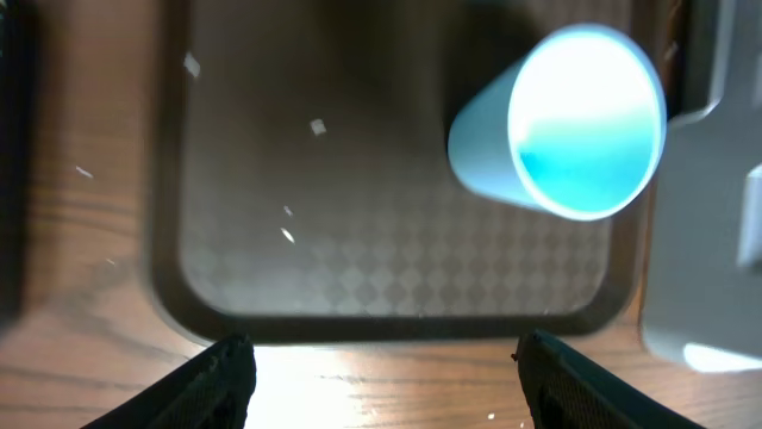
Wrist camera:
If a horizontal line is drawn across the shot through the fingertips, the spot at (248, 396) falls below it.
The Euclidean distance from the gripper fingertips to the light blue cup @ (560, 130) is 0.172 m.
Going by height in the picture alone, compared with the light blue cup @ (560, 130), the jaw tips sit lower.
